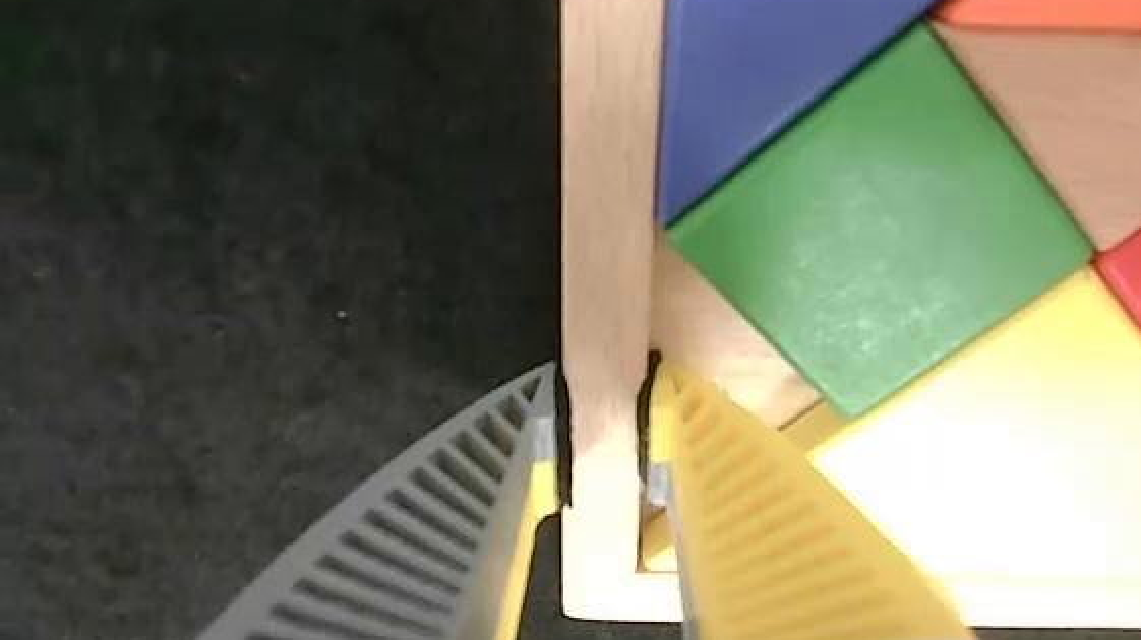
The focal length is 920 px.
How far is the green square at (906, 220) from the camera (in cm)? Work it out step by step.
Real size ≈ 3.4 cm
Edge pixels: (764, 334), (1009, 139)
Size in the image = √((1009 − 764)² + (334 − 139)²) = 313 px
Distance from the camera = focal length × real size / size in the image = 920 × 3.4 / 313 = 10.0 cm
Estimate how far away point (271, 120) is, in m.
0.099
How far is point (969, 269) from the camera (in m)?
0.104
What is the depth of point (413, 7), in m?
0.094
